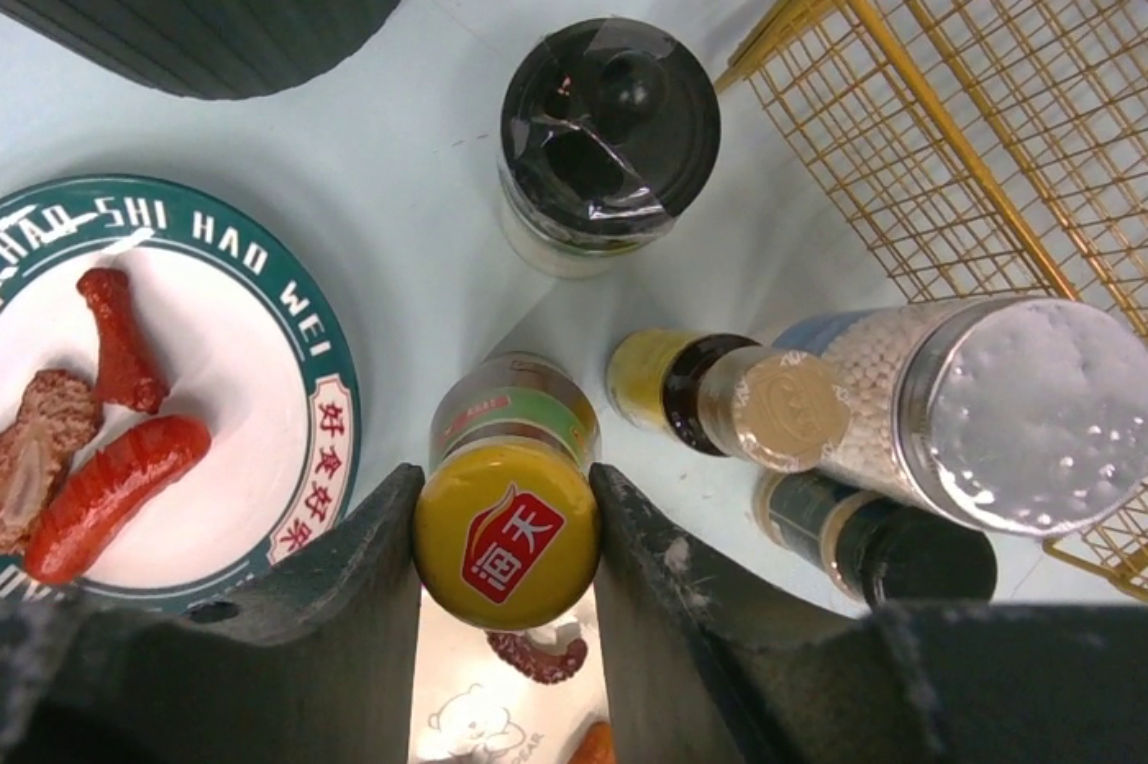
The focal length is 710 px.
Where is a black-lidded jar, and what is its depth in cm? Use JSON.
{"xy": [609, 133], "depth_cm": 19.0}
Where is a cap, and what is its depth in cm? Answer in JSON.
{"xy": [505, 532], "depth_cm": 11.7}
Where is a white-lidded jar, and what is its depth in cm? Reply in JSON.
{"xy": [1025, 412], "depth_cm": 16.1}
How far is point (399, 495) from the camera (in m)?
0.119
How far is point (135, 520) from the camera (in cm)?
30.3
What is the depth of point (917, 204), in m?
0.299
